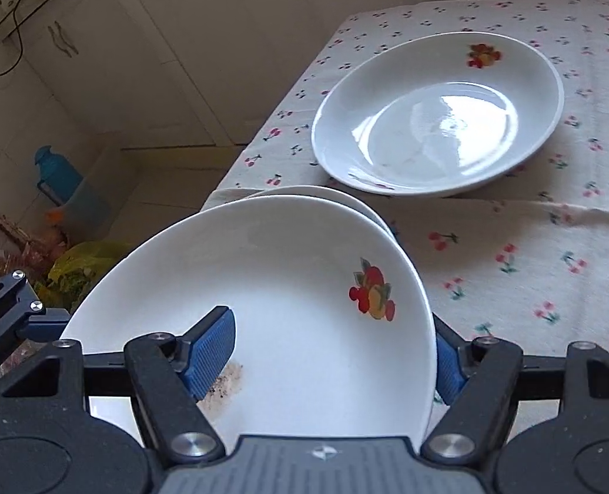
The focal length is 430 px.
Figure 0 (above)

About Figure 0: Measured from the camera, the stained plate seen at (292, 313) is 167 mm away.
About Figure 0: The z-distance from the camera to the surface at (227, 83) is 1075 mm.
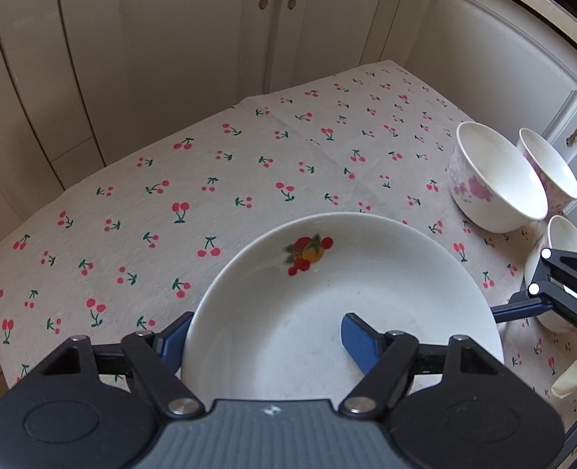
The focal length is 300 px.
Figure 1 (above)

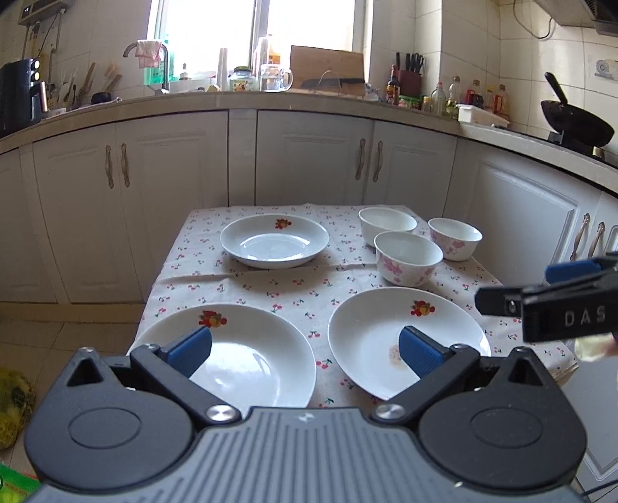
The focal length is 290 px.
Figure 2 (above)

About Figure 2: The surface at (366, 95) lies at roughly 1179 mm from the camera.
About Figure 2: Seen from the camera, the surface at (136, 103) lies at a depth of 638 mm.
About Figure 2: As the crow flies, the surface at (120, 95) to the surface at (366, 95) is 1176 mm.
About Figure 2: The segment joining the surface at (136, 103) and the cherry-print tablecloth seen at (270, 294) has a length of 711 mm.
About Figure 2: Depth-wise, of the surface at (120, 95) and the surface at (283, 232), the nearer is the surface at (283, 232).
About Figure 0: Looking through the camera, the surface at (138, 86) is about 1242 mm away.
